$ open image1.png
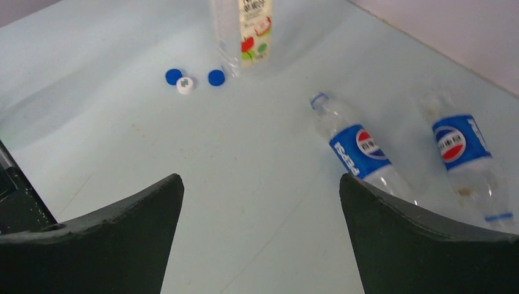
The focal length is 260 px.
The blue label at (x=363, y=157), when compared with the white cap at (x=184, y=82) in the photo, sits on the right.
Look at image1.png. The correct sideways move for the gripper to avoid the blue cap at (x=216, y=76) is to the right.
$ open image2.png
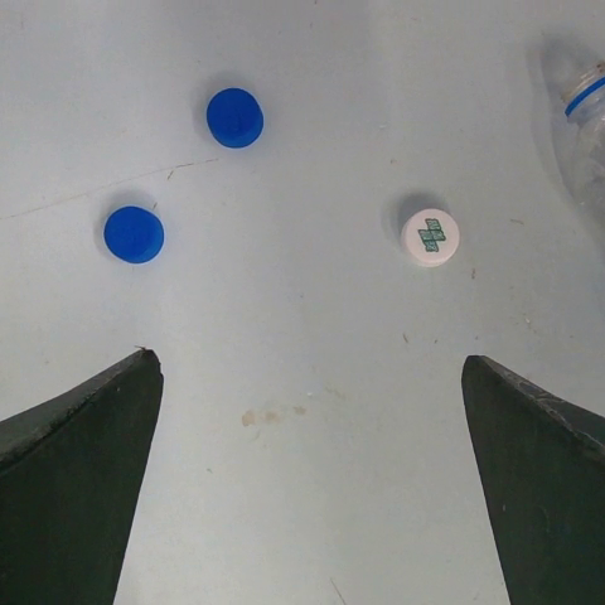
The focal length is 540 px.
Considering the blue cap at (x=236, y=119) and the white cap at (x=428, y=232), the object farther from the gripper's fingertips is the blue cap.
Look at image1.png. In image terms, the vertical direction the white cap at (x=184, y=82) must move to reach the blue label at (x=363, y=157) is down.
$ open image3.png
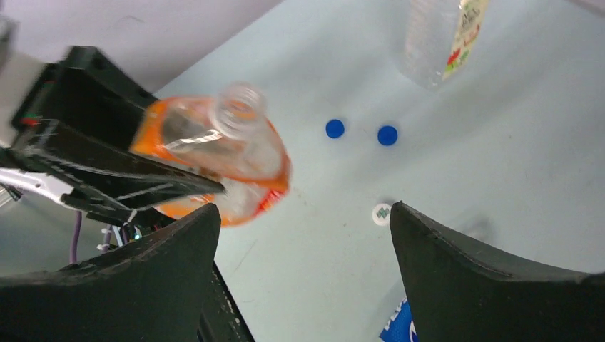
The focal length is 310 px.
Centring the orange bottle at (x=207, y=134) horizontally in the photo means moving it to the right.
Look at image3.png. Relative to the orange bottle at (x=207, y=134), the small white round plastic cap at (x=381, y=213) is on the right in the image.
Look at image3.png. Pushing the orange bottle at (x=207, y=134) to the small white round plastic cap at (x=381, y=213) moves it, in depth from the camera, farther
